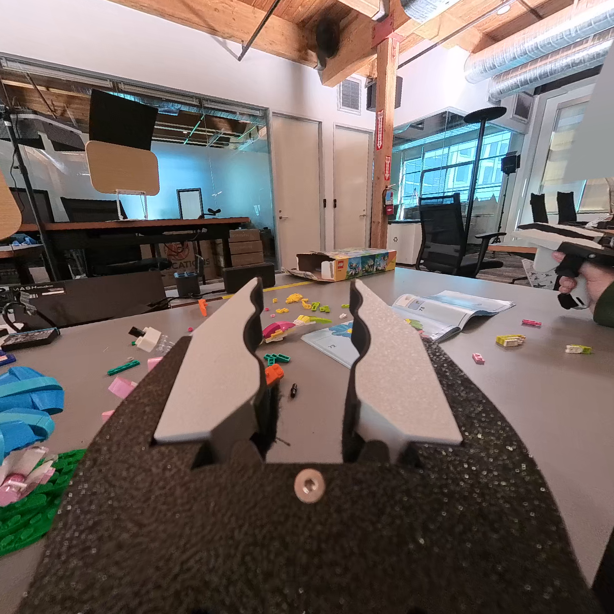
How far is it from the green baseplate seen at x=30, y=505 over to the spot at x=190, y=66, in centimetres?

About 447.6 centimetres.

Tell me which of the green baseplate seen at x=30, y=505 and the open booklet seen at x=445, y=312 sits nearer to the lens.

Should be the green baseplate.

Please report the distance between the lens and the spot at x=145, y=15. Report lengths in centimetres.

Approximately 283.1 centimetres.

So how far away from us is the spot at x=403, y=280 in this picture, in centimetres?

69.1 centimetres from the camera.

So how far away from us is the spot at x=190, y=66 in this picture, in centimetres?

It's roughly 315.5 centimetres from the lens.

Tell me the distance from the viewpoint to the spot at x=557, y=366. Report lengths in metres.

About 0.280 metres from the camera.

